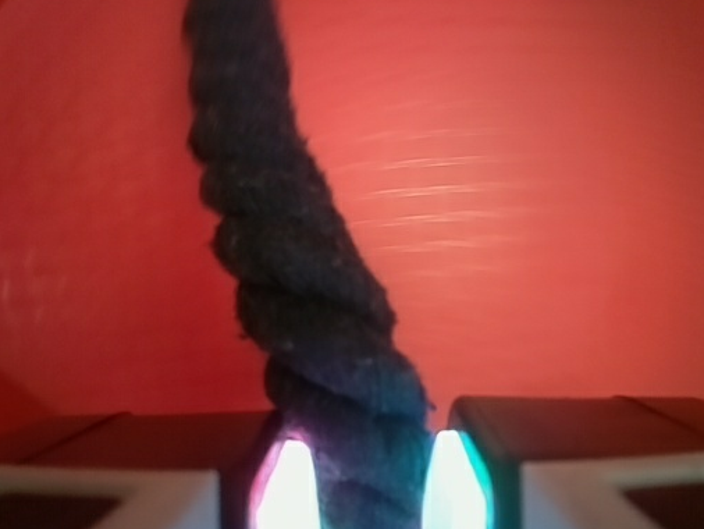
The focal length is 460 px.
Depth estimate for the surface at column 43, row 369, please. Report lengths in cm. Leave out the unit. 12.8
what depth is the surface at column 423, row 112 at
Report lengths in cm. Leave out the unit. 13.8
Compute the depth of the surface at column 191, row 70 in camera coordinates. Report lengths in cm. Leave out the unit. 12.7
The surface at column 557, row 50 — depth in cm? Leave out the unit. 14.2
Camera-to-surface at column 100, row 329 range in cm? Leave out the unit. 13.0
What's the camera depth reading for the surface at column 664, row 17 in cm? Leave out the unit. 14.6
